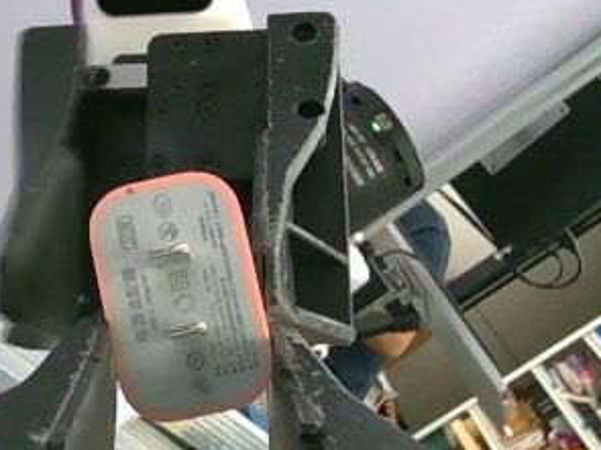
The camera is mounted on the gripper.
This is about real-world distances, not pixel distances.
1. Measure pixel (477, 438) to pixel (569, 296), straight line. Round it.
0.89 metres
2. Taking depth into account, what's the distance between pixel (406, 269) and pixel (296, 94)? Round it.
0.86 metres
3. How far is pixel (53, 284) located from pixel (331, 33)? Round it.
0.11 metres
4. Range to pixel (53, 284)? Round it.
0.19 metres
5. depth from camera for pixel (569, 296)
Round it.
4.30 metres
